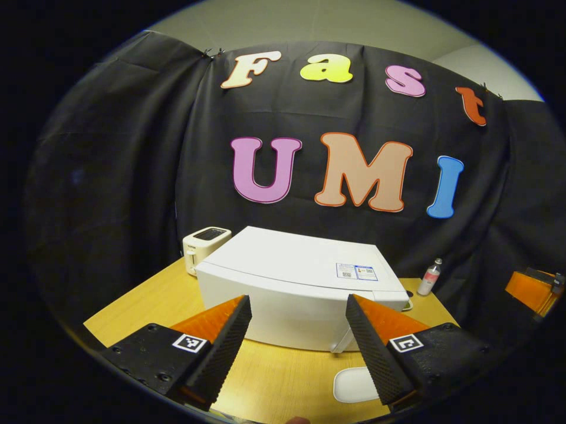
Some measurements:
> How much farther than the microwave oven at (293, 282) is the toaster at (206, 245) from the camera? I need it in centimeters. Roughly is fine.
28
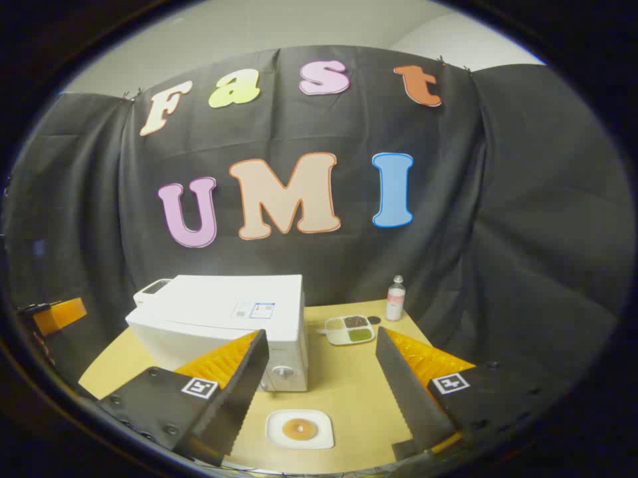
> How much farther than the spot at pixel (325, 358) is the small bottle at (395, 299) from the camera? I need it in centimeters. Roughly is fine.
13
